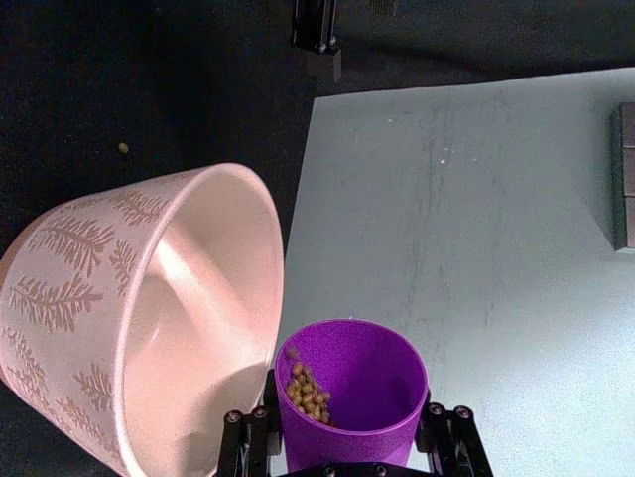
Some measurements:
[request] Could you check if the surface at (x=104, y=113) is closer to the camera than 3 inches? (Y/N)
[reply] N.
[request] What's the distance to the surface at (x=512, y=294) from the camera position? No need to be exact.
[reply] 68 centimeters.
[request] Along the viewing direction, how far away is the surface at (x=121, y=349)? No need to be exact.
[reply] 11 centimeters.
